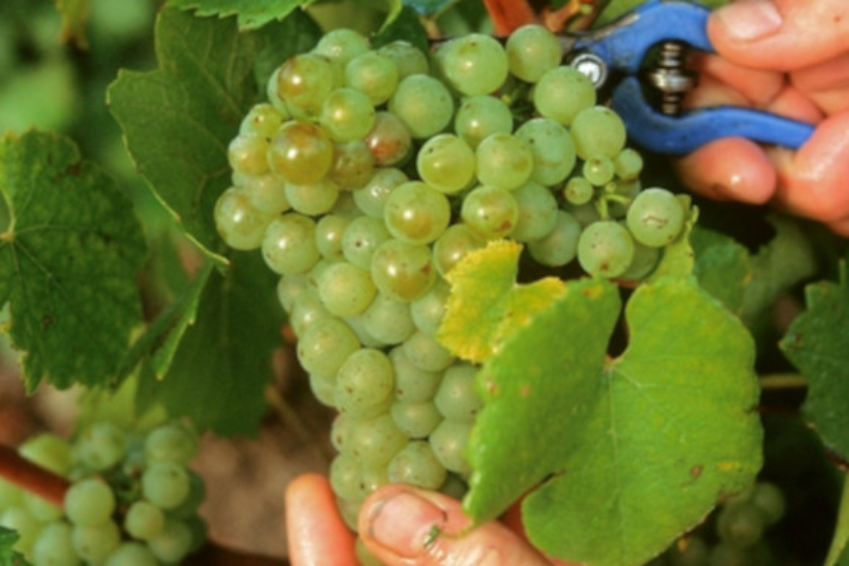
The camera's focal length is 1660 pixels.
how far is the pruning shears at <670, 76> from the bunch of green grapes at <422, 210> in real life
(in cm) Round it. 10
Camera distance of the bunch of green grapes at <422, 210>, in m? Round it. 0.36
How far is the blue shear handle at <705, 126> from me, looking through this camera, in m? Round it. 0.45
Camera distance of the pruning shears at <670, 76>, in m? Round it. 0.44
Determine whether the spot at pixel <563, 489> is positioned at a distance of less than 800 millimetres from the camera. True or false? true
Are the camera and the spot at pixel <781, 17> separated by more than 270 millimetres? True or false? true
